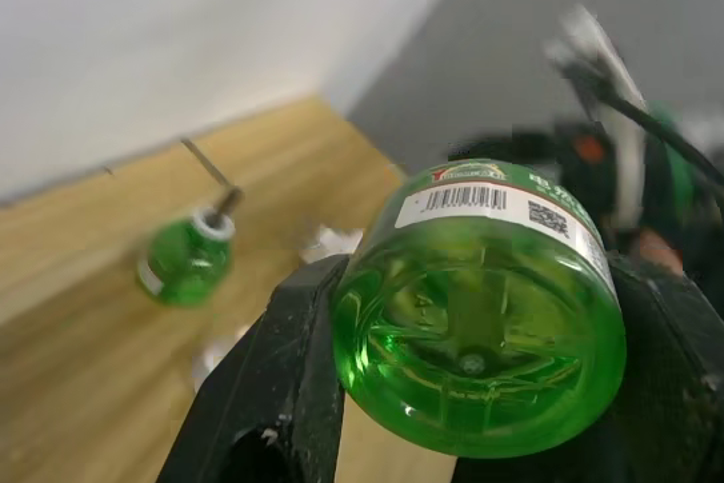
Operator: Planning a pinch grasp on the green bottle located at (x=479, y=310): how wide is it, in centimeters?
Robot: 4.2 centimeters
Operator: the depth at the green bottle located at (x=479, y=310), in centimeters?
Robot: 7.8 centimeters
